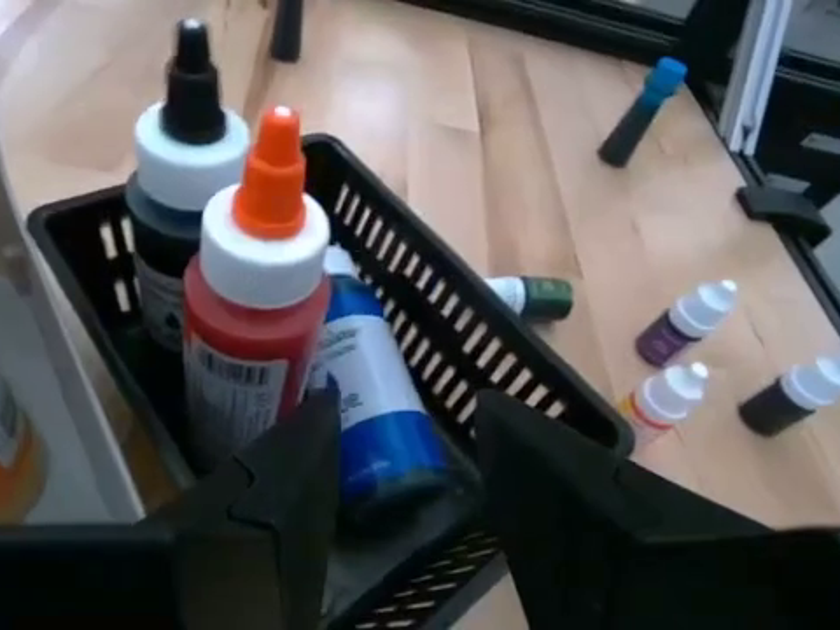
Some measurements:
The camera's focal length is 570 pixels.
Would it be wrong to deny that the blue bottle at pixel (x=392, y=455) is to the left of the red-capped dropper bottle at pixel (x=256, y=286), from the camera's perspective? No.
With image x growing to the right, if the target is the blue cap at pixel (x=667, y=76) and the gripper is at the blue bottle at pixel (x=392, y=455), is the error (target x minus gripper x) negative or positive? Positive.
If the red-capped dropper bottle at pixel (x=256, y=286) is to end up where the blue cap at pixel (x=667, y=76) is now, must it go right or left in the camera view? Right.
